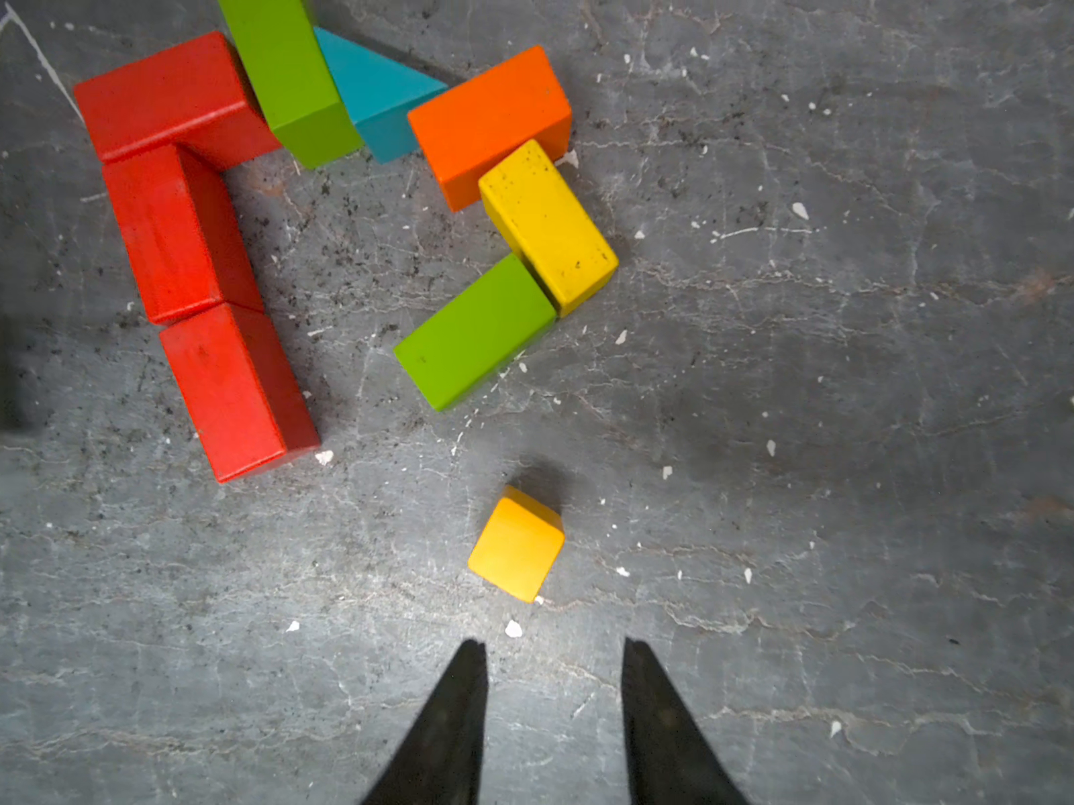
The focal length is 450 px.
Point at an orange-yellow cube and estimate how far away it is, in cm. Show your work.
Location: (523, 538)
Edges: (485, 527), (552, 562)
Span in the image = sqrt((552 - 485)^2 + (562 - 527)^2) = 76 px
Actual span ≈ 2.9 cm
Depth = focal length * actual span / span in the image = 450 * 2.9 / 76 = 17.2 cm
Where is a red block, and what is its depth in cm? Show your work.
Location: (228, 361)
Edges: (207, 311), (271, 467)
Span in the image = sqrt((271 - 207)^2 + (467 - 311)^2) = 169 px
Actual span ≈ 6.1 cm
Depth = focal length * actual span / span in the image = 450 * 6.1 / 169 = 16.2 cm
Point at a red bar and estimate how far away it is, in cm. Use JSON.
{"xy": [170, 196], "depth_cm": 17.2}
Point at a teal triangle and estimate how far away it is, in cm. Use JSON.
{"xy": [380, 88], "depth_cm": 17.5}
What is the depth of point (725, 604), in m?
0.21
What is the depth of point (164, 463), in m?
0.20
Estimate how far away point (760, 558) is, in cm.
21.1
